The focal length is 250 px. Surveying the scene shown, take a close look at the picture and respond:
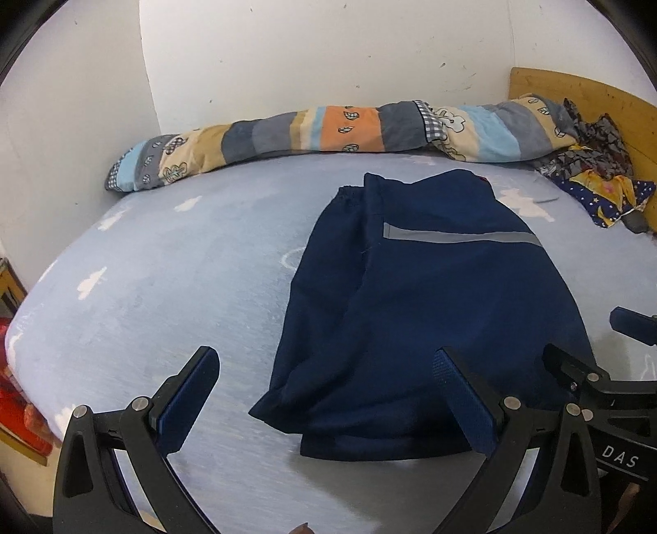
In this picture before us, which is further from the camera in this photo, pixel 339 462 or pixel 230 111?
pixel 230 111

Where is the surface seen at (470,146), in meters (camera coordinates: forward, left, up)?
(0.562, -0.403, 0.363)

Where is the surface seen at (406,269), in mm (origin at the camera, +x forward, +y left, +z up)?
(219, -71, 5)

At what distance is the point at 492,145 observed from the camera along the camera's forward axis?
1.763ft

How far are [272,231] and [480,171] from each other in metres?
0.541

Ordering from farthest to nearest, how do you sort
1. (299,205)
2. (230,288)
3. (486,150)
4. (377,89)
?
(377,89), (486,150), (299,205), (230,288)

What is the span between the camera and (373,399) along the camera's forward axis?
14.5 cm

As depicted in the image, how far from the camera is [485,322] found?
17.3cm

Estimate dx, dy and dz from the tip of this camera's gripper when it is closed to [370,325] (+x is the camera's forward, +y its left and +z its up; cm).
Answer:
(5.2, -3.2, -0.3)

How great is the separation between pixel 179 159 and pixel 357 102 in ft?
2.790

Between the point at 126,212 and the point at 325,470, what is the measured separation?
0.910 m

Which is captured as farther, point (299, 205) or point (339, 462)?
point (299, 205)

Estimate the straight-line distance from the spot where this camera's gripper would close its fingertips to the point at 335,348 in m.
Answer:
0.041

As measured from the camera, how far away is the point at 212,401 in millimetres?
186

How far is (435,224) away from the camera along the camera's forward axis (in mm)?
270

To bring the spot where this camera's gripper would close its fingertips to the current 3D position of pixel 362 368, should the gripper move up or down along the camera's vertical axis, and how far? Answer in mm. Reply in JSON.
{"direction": "down", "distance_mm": 27}

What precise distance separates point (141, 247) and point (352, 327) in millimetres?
482

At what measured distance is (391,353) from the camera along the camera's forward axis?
16.6 cm

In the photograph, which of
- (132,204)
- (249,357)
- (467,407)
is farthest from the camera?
(132,204)

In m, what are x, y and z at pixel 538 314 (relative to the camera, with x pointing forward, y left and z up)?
(0.169, -0.190, -0.035)

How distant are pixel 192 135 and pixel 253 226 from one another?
2.104 ft

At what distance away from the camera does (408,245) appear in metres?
0.242

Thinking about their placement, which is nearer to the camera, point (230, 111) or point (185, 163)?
point (185, 163)

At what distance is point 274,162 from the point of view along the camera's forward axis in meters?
0.687

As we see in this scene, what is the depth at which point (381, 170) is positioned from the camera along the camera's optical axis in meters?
0.552

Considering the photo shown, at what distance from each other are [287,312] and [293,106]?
1.202m

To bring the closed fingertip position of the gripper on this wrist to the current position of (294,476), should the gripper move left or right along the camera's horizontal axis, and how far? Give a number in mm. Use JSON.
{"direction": "left", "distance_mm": 23}
